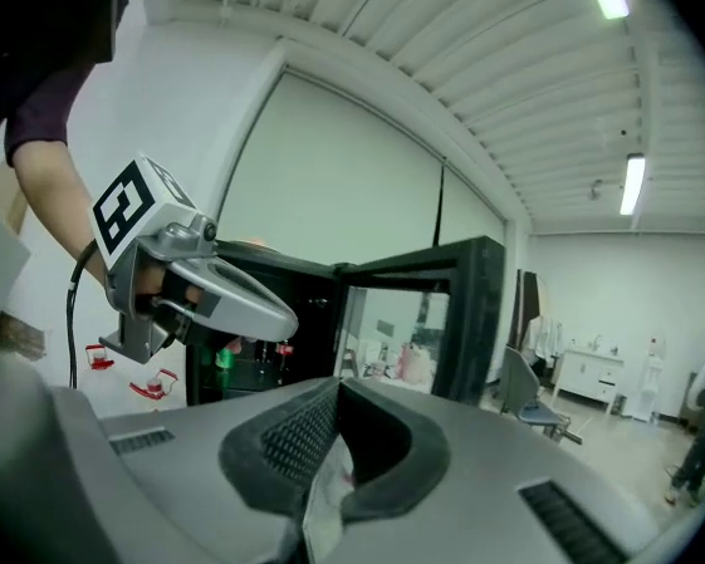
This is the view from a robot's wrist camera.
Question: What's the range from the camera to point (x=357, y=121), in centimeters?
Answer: About 127cm from the camera.

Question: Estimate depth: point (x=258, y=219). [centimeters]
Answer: Estimated at 98cm.

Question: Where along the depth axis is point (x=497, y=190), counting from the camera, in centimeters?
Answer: 204cm, roughly.

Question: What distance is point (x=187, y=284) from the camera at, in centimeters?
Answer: It's 11cm away.

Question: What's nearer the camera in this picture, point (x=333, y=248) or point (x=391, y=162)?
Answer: Closer: point (x=333, y=248)

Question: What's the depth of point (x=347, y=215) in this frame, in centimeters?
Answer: Looks like 127cm.

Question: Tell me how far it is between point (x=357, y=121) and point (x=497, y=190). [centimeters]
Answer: Looks like 200cm.

